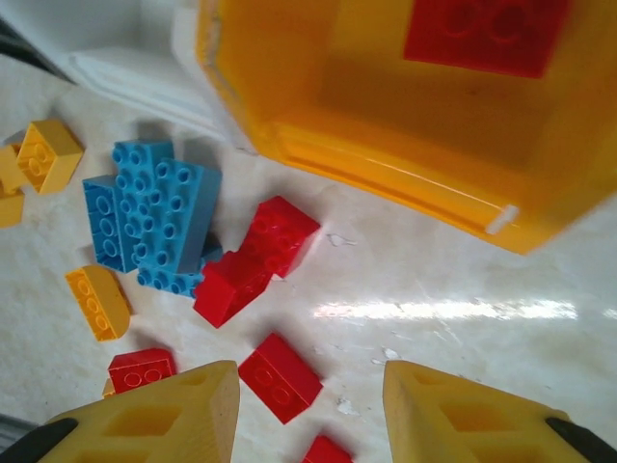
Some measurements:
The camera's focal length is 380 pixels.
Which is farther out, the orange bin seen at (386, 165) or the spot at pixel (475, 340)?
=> spot at pixel (475, 340)
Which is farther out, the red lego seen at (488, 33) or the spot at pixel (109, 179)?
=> spot at pixel (109, 179)
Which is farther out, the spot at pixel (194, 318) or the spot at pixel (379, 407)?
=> spot at pixel (194, 318)
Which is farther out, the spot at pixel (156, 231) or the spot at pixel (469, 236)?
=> spot at pixel (156, 231)
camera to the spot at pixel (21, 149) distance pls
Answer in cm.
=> 27.5
